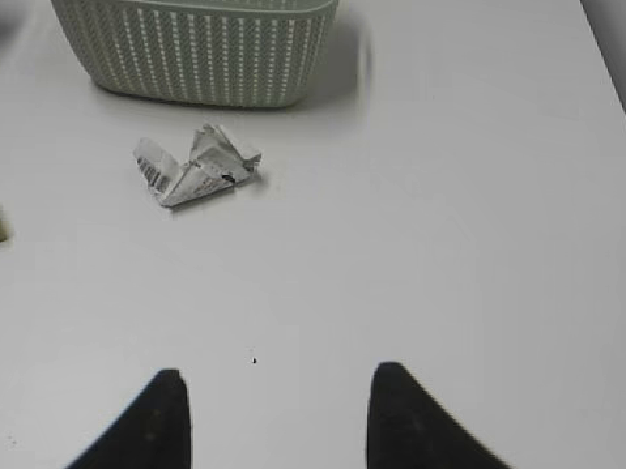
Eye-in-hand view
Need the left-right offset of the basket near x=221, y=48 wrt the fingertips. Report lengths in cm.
left by 3.4 cm

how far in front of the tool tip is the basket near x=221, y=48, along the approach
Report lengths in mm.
~363 mm

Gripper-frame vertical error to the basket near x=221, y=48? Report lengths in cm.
up by 3.5 cm

